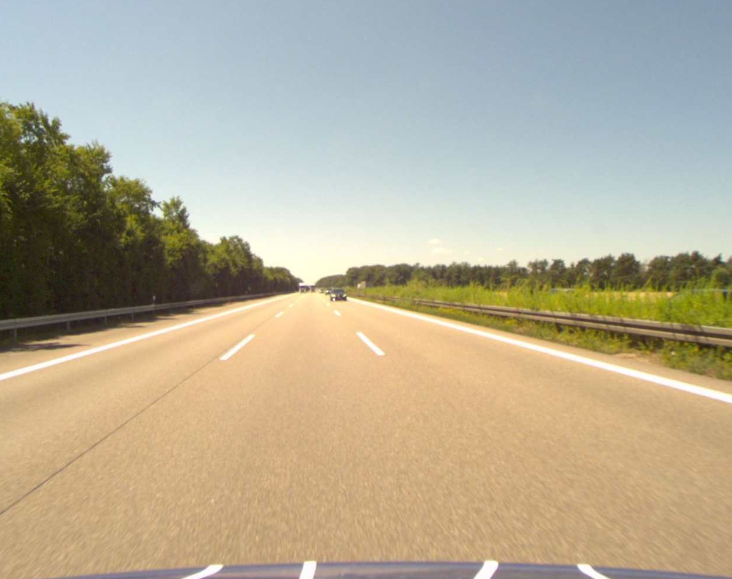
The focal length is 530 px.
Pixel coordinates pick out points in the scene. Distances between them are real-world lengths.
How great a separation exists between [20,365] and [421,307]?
2321cm

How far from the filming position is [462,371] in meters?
10.3

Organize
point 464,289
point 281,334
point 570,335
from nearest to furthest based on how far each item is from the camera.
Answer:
point 570,335
point 281,334
point 464,289

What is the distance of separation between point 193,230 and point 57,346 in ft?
151

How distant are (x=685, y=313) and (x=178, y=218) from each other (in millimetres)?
50118

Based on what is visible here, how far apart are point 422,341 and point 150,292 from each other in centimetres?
2799

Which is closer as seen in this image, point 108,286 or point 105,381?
point 105,381

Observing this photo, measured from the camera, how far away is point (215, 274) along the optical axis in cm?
6651

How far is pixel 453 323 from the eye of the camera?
72.5 feet

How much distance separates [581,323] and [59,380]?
11.9m

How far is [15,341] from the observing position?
54.7 ft

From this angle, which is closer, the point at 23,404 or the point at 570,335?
the point at 23,404

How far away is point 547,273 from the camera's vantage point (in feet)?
245

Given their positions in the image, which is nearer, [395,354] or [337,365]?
[337,365]

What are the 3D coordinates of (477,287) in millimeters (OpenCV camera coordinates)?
(5070, -104, 25940)

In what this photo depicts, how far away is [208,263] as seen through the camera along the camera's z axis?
196 ft

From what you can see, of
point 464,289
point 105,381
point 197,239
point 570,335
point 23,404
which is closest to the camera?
point 23,404

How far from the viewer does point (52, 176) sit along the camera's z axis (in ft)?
77.9

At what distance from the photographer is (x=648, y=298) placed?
14261mm

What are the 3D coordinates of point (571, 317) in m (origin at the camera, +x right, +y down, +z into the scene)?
(5.19, 0.72, 14.42)

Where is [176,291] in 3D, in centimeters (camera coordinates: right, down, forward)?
(-1644, 19, 4433)

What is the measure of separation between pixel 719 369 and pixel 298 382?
6832mm

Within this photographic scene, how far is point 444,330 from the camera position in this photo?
62.9 ft
